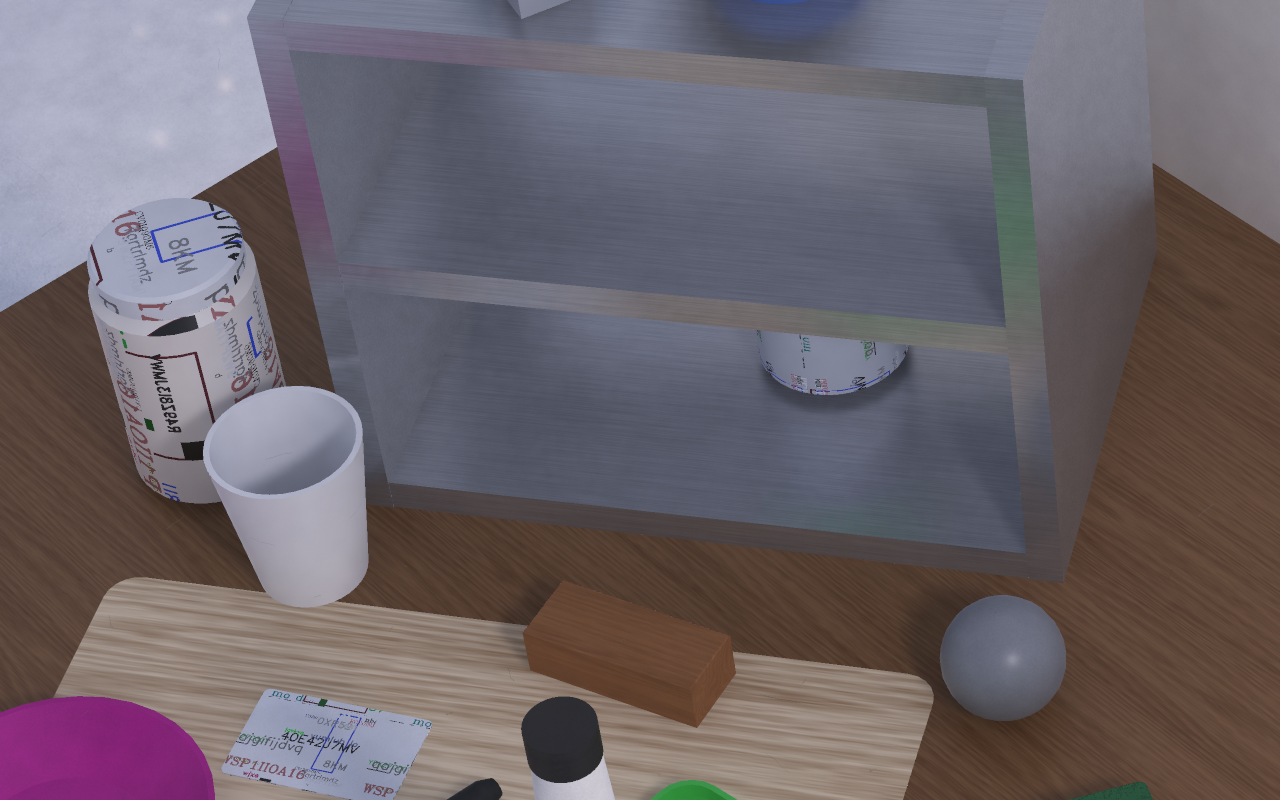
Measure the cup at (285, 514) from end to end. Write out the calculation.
True size ≈ 10.4 cm
Opposite edges: (280, 387), (290, 605)
Size in pixels = sqrt((290 - 280)^2 + (605 - 387)^2) = 218 px
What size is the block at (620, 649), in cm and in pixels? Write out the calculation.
True size ≈ 9.5 cm
Opposite edges: (533, 619), (726, 686)
Size in pixels = sqrt((726 - 533)^2 + (686 - 619)^2) = 204 px
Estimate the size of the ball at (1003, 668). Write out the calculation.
True size ≈ 5.6 cm
Opposite edges: (1003, 595), (1003, 720)
Size in pixels = 720 - 595 = 125 px
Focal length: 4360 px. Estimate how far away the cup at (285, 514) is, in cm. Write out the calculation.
Distance from the camera = focal length * true size / size in pixels = 4360 * 10.4 / 218 = 208.0 cm
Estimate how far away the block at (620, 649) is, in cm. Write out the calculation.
Distance from the camera = focal length * true size / size in pixels = 4360 * 9.5 / 204 = 203.0 cm
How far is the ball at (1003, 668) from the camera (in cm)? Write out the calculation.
Distance from the camera = focal length * true size / size in pixels = 4360 * 5.6 / 125 = 195.3 cm
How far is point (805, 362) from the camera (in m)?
2.097
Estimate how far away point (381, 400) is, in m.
2.089
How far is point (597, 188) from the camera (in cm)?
202.8
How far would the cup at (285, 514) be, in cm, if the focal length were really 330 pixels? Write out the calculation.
Distance from the camera = focal length * true size / size in pixels = 330 * 10.4 / 218 = 15.7 cm
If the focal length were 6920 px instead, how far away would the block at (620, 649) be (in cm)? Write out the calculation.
Distance from the camera = focal length * true size / size in pixels = 6920 * 9.5 / 204 = 322.3 cm
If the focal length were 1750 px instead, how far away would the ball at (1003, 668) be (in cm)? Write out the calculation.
Distance from the camera = focal length * true size / size in pixels = 1750 * 5.6 / 125 = 78.4 cm
